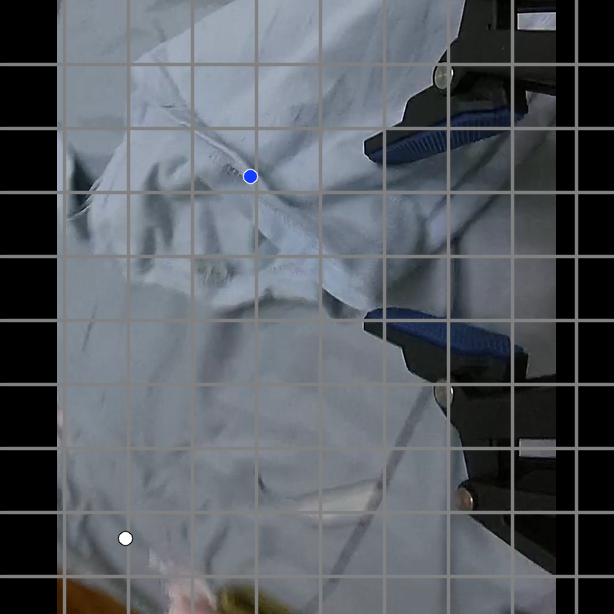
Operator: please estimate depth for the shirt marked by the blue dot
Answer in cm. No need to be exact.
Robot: 13 centimeters
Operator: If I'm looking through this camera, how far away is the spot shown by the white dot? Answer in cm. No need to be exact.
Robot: 36 centimeters
